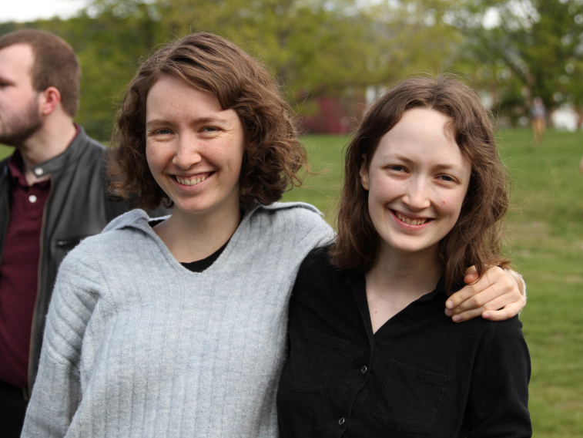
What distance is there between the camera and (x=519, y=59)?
4000 cm

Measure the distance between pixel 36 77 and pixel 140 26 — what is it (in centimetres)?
3380

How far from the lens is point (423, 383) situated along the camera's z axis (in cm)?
177

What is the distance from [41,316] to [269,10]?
3274 centimetres

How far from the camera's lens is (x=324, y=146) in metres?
21.2

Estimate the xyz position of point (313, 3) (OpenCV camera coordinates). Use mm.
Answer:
(1141, -10997, 34423)

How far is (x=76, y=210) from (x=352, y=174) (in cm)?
131

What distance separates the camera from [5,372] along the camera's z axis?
2.82 meters

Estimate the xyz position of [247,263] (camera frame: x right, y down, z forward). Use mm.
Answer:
(-136, 138, 2097)

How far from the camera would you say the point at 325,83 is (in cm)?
3579

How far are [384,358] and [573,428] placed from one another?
313 centimetres

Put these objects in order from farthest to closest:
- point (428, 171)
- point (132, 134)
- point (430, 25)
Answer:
1. point (430, 25)
2. point (132, 134)
3. point (428, 171)

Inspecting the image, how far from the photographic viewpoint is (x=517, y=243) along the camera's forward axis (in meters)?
9.52

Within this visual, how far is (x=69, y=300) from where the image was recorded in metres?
1.98

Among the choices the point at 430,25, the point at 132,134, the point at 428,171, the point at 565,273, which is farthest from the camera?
the point at 430,25

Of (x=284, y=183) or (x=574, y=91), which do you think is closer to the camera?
(x=284, y=183)

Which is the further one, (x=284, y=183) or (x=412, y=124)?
(x=284, y=183)

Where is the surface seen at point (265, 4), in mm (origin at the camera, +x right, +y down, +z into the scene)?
(-1308, -10719, 33694)

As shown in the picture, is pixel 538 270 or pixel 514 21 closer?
pixel 538 270

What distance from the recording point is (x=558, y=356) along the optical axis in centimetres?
549

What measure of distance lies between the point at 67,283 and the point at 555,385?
13.6ft

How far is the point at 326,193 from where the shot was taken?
12495 mm

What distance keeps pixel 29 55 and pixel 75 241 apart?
1.13 metres
